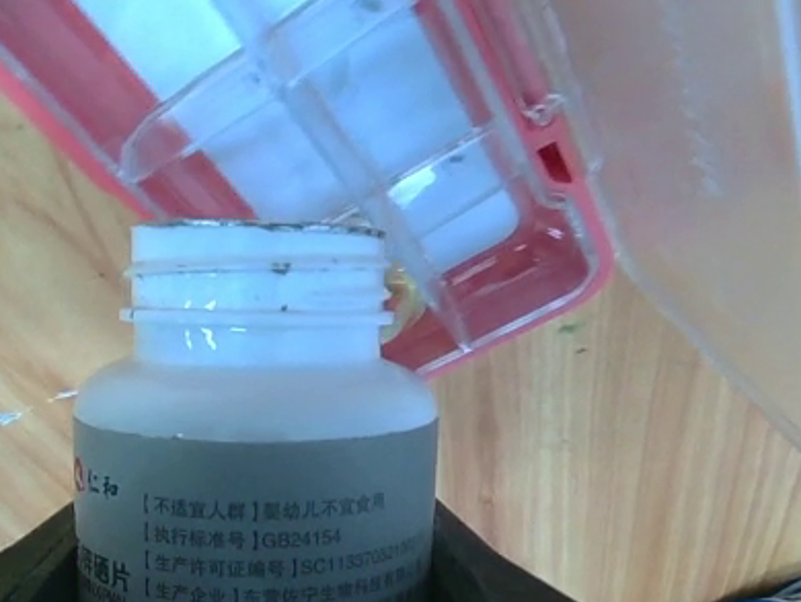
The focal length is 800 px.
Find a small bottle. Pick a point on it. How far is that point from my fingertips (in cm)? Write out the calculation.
Where the fingertips would meet: at (261, 507), depth ≈ 14.9 cm
Small bottle: at (253, 457), depth ≈ 8.9 cm
Ahead = object depth - fingertip depth = 8.9 - 14.9 = -6.0 cm
Right of the fingertips ≈ 0.2 cm
Down from the fingertips ≈ -1.3 cm
Total distance = √(ahead² + right² + down²) = √((-6.0)² + 0.2² + (-1.3)²) = 6.1 cm
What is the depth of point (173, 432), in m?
0.090
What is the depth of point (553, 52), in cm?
12.0
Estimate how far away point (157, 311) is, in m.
0.098
